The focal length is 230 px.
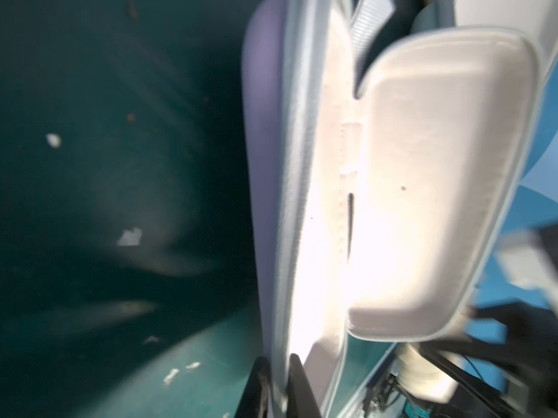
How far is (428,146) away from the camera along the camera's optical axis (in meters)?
0.13

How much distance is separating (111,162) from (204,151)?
0.090ft

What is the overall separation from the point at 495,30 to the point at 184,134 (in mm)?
132

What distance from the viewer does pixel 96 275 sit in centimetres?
6.7

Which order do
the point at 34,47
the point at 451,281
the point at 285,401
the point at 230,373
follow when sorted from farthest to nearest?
the point at 451,281 → the point at 230,373 → the point at 285,401 → the point at 34,47

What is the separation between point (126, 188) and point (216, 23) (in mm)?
54

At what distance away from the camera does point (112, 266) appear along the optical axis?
69 millimetres

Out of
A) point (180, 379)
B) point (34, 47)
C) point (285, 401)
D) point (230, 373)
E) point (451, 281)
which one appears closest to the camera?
point (34, 47)

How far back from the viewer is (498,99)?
0.375 feet

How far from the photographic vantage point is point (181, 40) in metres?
0.07

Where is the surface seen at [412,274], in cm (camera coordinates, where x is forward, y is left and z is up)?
(15.5, -8.9, -4.1)

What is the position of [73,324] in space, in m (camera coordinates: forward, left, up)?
(0.065, 0.060, -0.031)

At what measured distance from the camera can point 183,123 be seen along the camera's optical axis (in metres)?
0.07

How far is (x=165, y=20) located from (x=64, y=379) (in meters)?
0.10

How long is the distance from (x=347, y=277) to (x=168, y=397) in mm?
108

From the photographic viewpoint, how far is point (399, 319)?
6.51 inches

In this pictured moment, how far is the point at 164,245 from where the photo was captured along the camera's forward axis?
79mm

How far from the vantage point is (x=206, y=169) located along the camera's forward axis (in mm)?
84

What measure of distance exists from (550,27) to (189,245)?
0.27 metres

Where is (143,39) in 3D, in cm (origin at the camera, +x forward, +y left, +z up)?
(6.4, 3.6, 4.1)

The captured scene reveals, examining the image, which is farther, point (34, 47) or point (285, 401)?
point (285, 401)

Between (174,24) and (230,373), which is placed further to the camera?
(230,373)

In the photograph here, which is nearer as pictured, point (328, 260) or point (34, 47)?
point (34, 47)
